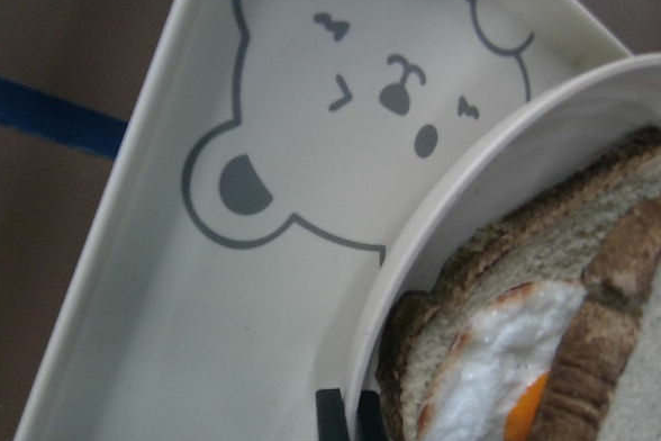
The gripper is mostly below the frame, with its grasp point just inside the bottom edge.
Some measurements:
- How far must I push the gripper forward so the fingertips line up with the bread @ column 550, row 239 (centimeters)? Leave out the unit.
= 2
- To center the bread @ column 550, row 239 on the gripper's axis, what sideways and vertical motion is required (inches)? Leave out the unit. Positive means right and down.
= [3, -2]
